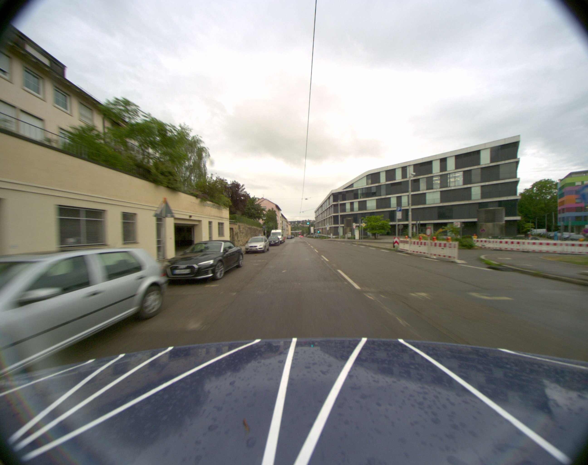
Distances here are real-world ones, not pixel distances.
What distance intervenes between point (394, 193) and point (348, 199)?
1362cm

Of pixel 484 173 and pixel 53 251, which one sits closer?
pixel 53 251

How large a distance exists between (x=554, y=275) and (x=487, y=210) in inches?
1626

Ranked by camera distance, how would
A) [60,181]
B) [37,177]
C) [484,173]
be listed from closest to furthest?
1. [37,177]
2. [60,181]
3. [484,173]

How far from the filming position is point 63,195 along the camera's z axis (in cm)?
675

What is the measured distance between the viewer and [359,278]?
8.93 m

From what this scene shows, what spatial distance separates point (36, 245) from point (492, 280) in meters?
15.7

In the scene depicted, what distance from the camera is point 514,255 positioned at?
71.4ft

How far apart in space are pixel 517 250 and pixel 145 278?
29475 mm

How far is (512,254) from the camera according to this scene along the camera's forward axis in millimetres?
20512

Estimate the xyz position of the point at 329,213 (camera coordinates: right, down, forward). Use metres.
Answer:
(12.98, -7.77, 76.90)

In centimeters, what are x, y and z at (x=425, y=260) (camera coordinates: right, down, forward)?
(859, 166, 1360)

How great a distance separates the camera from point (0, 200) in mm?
5323

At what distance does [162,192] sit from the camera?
38.3 ft

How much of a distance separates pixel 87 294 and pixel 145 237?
8561mm

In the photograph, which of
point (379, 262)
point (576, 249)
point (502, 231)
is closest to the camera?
point (379, 262)

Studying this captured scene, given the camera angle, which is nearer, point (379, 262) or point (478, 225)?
point (379, 262)

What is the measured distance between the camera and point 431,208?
152 feet

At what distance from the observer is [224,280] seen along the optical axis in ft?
25.4

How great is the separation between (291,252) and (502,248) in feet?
71.1

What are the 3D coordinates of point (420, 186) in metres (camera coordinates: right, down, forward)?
(30.29, -11.55, 49.84)

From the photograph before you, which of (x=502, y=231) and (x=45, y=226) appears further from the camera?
(x=502, y=231)

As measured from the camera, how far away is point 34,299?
322cm
